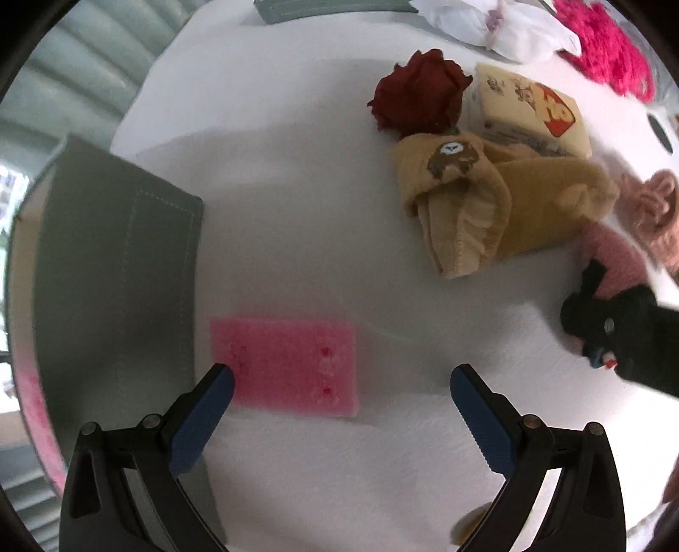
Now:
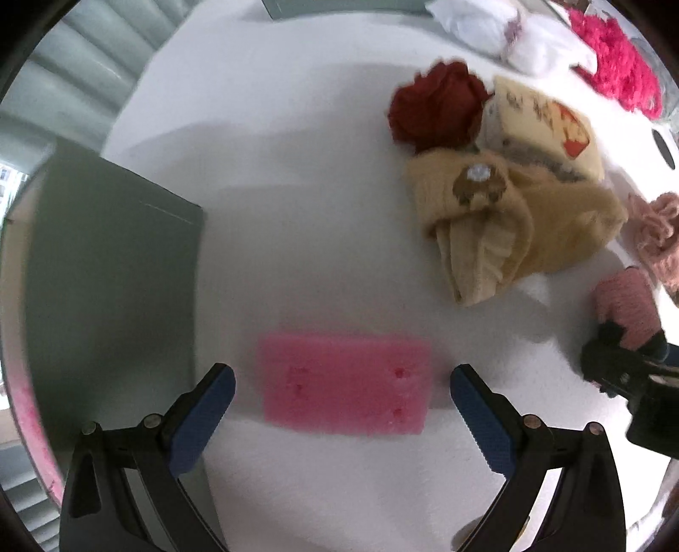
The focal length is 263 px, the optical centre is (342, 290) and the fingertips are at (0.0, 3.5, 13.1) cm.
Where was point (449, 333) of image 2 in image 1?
[435, 309]
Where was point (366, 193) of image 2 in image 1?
[351, 177]
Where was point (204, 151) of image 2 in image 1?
[203, 147]
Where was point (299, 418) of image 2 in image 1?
[290, 406]
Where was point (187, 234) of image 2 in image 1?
[187, 224]
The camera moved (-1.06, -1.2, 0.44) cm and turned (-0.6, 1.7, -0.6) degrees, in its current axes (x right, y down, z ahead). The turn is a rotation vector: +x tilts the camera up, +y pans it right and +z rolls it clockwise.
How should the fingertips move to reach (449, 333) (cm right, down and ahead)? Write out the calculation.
Match in image 1: (435, 309)
Lens distortion: small
Corrected for the turn = (435, 309) rotated by (0.6, -1.7, 0.6) degrees = (426, 307)
Shift in y = 307 − 333 = -26 px
Pixels from centre = 307 − 290 = 17 px
Depth = (focal length × move down − pixels from centre × move ahead) / shift = (263 × (-1.2) − 17 × 0.44) / (-26) = (-315.6 − 7.48) / (-26) = -323.08 / (-26) = 12.4 cm
Right of the camera ≈ 5.4 cm
Down from the camera ≈ 2.2 cm
From the fingertips = (right, down, depth) − fingertips = (5.4, 2.2, 12.4) − (0.0, 3.5, 13.1) = (5.4, -1.3, -0.7) cm
Between the fingers? no
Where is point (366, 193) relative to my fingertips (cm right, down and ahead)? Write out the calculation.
Match in image 1: (351, 177)
Lens distortion: small
Corrected for the turn = (351, 177) rotated by (0.6, -1.7, 0.6) degrees = (344, 174)
Shift in x = 344 − 366 = -22 px
Pixels from centre = 344 − 342 = 2 px
Depth = (focal length × move right − pixels from centre × move ahead) / shift = (263 × (-1.06) − 2 × 0.44) / (-22) = (-278.78 − 0.88) / (-22) = -279.66 / (-22) = 12.7 cm
Right of the camera ≈ 1.2 cm
Down from the camera ≈ -4.9 cm
From the fingertips = (right, down, depth) − fingertips = (1.2, -4.9, 12.7) − (0.0, 3.5, 13.1) = (1.2, -8.4, -0.4) cm
Between the fingers? no
